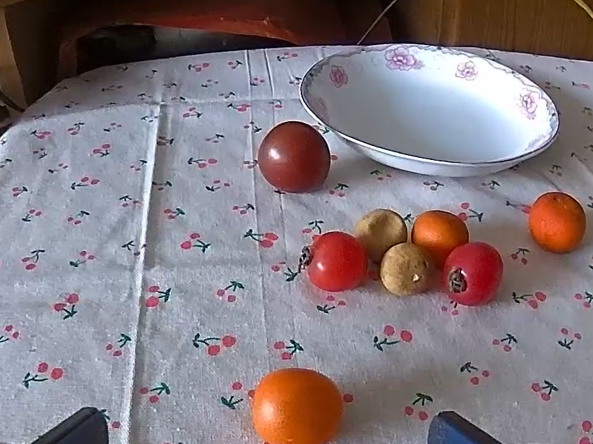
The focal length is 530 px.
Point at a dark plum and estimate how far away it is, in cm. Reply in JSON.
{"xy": [293, 155], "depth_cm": 28.9}
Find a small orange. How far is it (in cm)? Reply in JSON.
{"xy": [440, 235], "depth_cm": 25.2}
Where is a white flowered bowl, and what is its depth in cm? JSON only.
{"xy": [429, 115], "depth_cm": 36.5}
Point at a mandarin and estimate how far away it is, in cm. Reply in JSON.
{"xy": [558, 222], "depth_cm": 25.2}
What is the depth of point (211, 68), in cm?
43.5
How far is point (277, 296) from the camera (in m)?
0.255
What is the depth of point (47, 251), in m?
0.281
